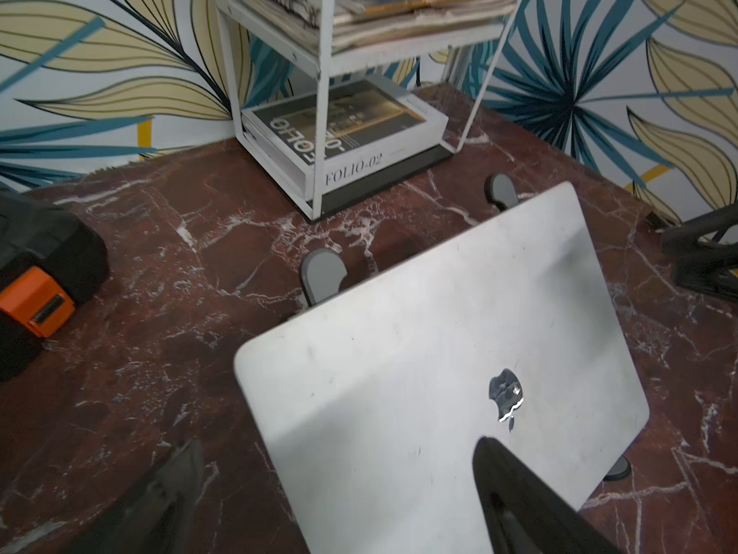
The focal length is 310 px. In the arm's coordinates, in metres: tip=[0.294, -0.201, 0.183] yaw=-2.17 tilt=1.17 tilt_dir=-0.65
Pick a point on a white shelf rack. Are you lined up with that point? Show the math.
White shelf rack: at (322, 64)
Where the gripper would land if lowered vertically: (316, 492)
Error right in the image ≈ -0.012 m
Error up in the image ≈ 0.268 m
Image right, in the arm's axes = (cos(yaw), sin(yaw)) = (cos(-2.17), sin(-2.17)) = (-0.564, -0.826)
Image up, in the arm's axes = (-sin(yaw), cos(yaw)) = (0.826, -0.564)
Move = error right × image right + error up × image up = -0.012 × (-0.564, -0.826) + 0.268 × (0.826, -0.564) = (0.228, -0.141) m
New position = tip + move = (0.294, -0.201) + (0.228, -0.141) = (0.522, -0.342) m
Distance to move = √(0.228² + (-0.141)²) = 0.268 m
Lined up (within 0.02 m)? 0.268 ≥ 0.02, so no
